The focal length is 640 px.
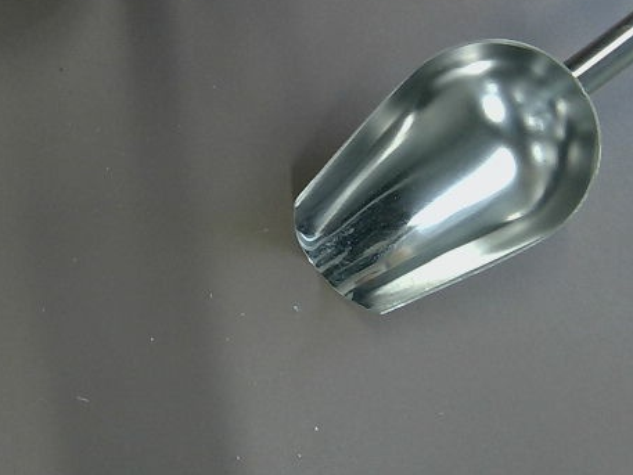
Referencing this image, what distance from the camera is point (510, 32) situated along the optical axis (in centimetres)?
32.5

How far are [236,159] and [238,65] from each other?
0.158 ft

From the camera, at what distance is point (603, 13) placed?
325mm

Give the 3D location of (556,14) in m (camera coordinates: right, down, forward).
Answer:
(0.123, -0.114, 0.325)

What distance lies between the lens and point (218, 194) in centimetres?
32.6

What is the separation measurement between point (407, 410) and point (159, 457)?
0.130 m

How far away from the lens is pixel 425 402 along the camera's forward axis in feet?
1.108

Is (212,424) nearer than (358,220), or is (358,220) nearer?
(358,220)

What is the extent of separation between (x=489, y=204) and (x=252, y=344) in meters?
0.138

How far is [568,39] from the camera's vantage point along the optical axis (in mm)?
327

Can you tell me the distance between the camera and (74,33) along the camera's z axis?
12.49 inches

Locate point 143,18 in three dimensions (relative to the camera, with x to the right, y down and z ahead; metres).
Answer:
(-0.088, -0.111, 0.318)

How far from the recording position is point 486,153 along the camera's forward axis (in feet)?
1.001

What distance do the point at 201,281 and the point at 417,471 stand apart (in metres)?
0.149

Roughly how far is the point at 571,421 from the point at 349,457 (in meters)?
0.116

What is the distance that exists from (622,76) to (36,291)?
1.050 feet

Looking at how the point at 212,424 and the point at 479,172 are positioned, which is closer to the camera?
the point at 479,172

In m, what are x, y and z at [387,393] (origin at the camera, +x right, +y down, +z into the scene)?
(0.036, 0.081, 0.337)

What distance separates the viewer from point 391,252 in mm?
314

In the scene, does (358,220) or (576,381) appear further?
(576,381)

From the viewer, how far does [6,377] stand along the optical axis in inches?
12.96
